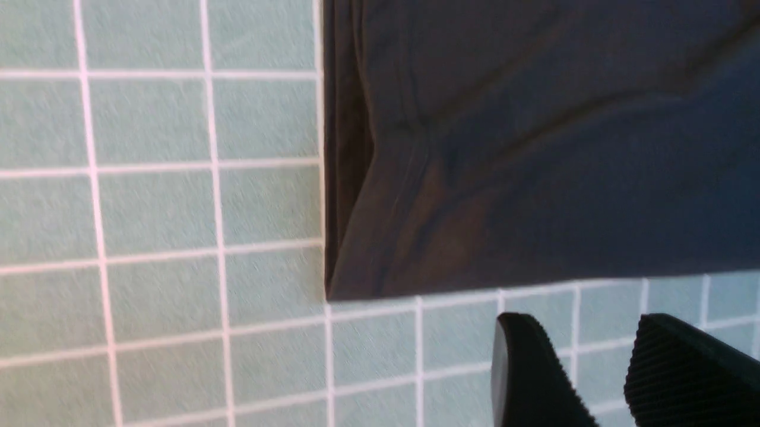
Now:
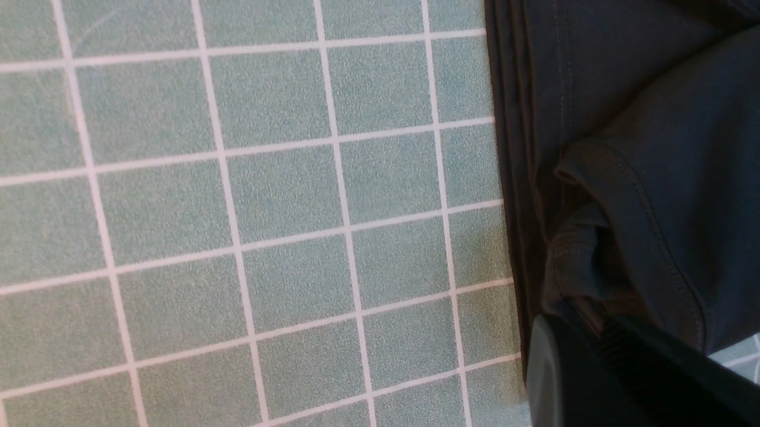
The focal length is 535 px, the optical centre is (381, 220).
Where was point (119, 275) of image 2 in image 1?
[226, 255]
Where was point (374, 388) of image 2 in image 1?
[427, 375]
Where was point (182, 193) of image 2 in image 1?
[286, 189]
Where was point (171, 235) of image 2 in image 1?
[273, 224]
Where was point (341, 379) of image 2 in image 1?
[400, 365]
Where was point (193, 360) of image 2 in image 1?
[279, 335]
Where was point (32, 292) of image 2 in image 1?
[153, 264]
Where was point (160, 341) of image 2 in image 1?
[254, 316]
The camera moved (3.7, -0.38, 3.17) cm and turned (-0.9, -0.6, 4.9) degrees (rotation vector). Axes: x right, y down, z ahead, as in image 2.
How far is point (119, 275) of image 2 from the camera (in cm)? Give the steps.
In image 1: (226, 255)
Lens distortion: small
Corrected for the turn = (226, 255) rotated by (0.9, 0.6, -4.9) degrees = (235, 259)
Disparity in x = 235 - 119 = 116 px
Pixels from centre = 235 - 381 = -146 px
Depth = (focal length × move right - pixels from centre × move ahead) / disparity = (535 × 3.7 - (-146) × 3.17) / 116 = (1979.5 - (-462.82)) / 116 = 2442.32 / 116 = 21.1 cm
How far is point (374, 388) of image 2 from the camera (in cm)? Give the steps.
In image 1: (427, 375)
Lens distortion: small
Corrected for the turn = (427, 375) rotated by (0.9, 0.6, -4.9) degrees = (445, 361)
Disparity in x = 445 - 374 = 71 px
Pixels from centre = 445 - 381 = 64 px
Depth = (focal length × move right - pixels from centre × move ahead) / disparity = (535 × 3.7 - 64 × 3.17) / 71 = (1979.5 - 202.88) / 71 = 1776.62 / 71 = 25.0 cm
